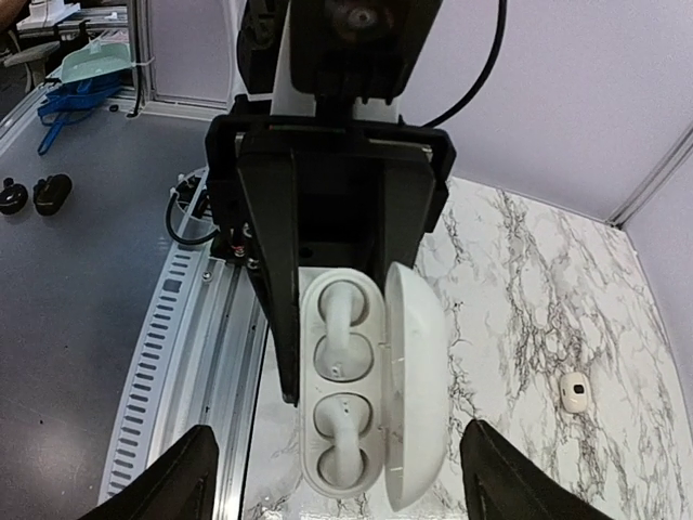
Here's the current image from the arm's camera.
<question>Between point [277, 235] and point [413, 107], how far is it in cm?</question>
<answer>53.0</answer>
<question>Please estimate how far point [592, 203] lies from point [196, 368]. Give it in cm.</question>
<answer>82.3</answer>
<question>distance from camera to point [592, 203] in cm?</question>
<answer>69.3</answer>
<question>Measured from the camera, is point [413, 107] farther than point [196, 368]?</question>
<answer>yes</answer>
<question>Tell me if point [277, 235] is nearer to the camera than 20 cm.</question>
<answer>yes</answer>
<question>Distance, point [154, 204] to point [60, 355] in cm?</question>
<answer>22.0</answer>
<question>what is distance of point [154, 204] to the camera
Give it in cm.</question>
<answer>43.1</answer>
